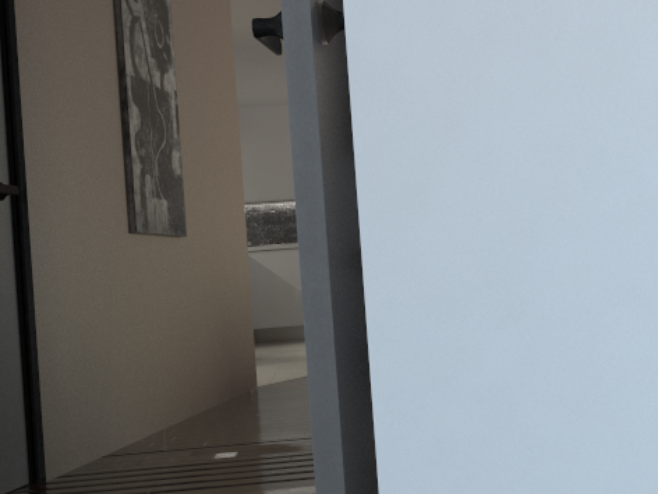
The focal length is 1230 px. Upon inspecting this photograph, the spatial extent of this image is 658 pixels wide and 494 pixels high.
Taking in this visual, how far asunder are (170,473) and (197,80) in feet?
9.46

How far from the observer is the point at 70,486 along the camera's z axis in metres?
4.07

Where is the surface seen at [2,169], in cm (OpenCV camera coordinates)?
(-106, -25, 417)

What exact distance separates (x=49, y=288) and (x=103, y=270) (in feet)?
1.83

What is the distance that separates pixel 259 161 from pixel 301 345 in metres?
2.41

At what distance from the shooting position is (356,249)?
1918mm

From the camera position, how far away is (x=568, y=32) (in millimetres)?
1038

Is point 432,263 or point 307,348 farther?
point 307,348

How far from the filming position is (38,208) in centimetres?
433

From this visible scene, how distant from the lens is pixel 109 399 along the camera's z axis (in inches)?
192

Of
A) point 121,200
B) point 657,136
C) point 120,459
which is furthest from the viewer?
point 121,200

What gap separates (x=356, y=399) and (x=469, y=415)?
2.53ft

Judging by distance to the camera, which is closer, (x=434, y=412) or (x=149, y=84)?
(x=434, y=412)

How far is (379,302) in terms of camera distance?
1060 mm

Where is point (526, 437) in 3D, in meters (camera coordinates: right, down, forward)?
(0.17, 0.16, 1.04)

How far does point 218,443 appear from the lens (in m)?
4.85

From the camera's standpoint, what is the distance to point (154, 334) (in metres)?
5.48

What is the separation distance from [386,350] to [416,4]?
0.98 ft

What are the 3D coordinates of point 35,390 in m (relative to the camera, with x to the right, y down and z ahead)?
(-0.97, 0.48, 4.23)

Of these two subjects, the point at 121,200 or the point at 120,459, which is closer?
the point at 120,459

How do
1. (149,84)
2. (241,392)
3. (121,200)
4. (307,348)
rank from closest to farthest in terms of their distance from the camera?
(307,348), (121,200), (149,84), (241,392)

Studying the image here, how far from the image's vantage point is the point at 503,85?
1.05m

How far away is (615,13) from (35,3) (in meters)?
3.69
